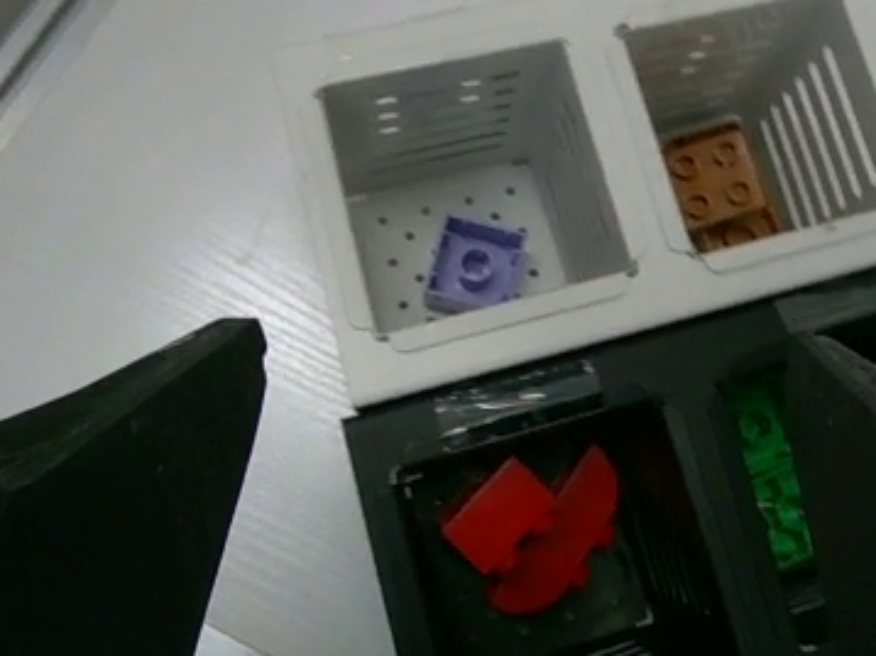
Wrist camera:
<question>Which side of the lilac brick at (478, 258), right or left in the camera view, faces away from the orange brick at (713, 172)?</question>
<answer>left</answer>
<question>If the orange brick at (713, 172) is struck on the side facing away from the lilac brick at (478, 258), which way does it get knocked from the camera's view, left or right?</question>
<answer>left</answer>
